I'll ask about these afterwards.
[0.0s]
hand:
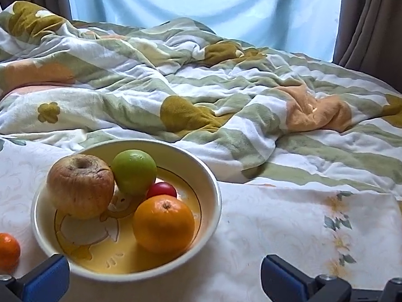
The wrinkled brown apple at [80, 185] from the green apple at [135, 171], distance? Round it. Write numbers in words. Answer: Six centimetres.
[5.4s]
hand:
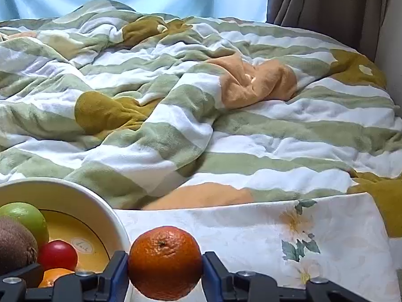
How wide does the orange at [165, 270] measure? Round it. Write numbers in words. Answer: Three centimetres.
